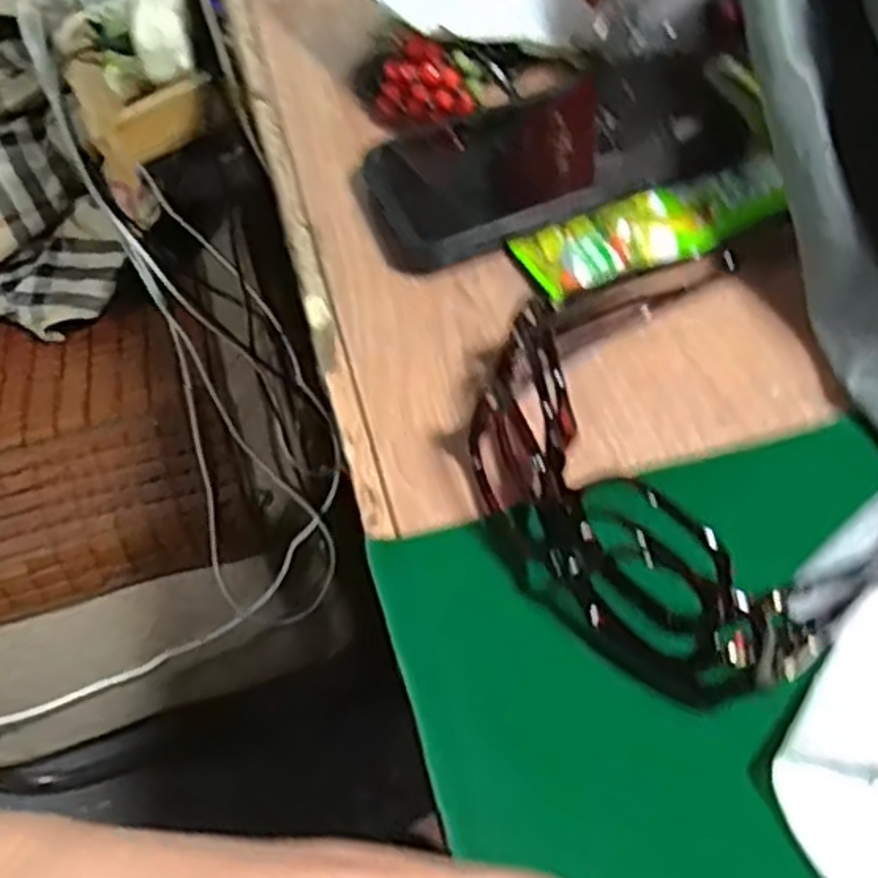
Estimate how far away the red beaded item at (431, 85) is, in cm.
43.3
